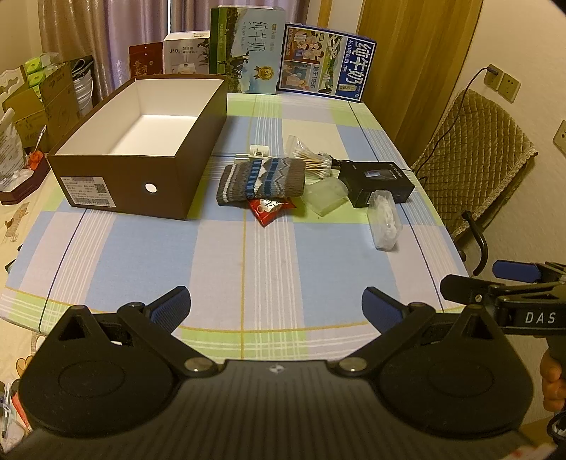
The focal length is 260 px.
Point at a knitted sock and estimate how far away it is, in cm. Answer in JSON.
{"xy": [272, 178], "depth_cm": 39.9}
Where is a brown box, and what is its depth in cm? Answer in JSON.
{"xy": [113, 147], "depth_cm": 49.0}
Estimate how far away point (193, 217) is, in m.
0.396
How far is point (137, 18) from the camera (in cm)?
106.4
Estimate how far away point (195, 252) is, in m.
0.354
